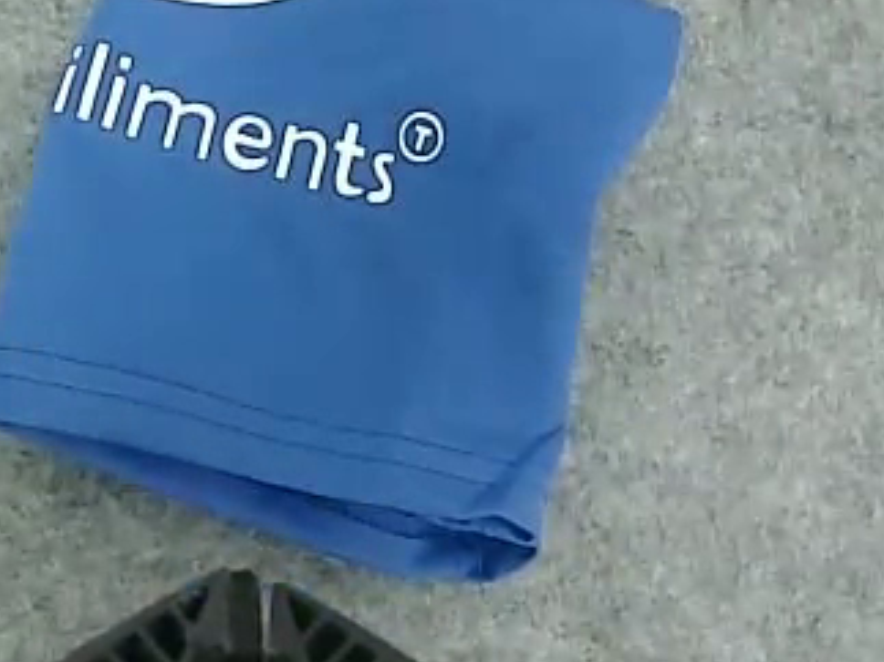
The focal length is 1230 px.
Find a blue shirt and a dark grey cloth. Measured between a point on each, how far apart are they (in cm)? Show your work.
Blue shirt: pixel (338, 132), depth ≈ 28.9 cm
Dark grey cloth: pixel (830, 638), depth ≈ 34.1 cm
Gap in the image plane ≈ 18.6 cm
Depth gap = 34.1 - 28.9 = 5.2 cm
Distance = sqrt(gap in the image plane^2 + depth gap^2) = sqrt(18.6^2 + 5.2^2) = 19.3 cm
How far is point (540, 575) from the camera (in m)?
0.319
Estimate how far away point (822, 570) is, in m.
0.343
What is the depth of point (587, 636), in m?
0.320
